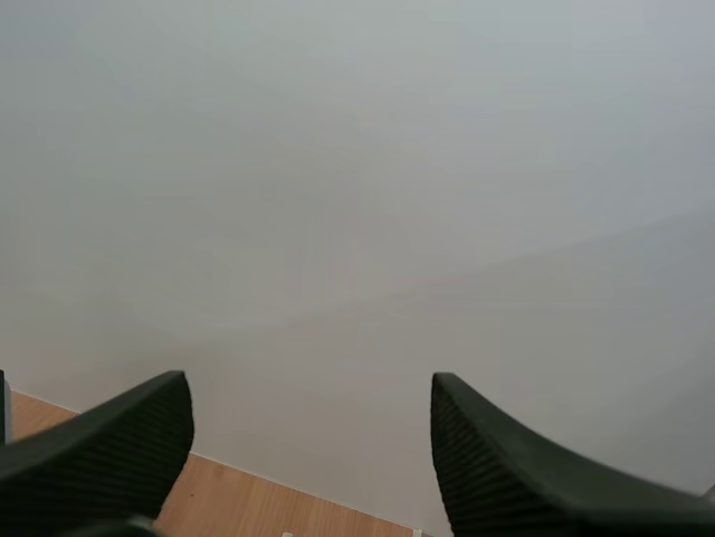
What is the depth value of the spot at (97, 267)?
45.9 centimetres.
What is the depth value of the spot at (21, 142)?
40.1 centimetres.
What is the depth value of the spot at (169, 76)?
34.7 centimetres.
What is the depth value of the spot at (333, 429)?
51.3 centimetres.
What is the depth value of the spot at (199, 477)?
55.0 centimetres.
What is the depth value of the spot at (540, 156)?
33.5 centimetres.
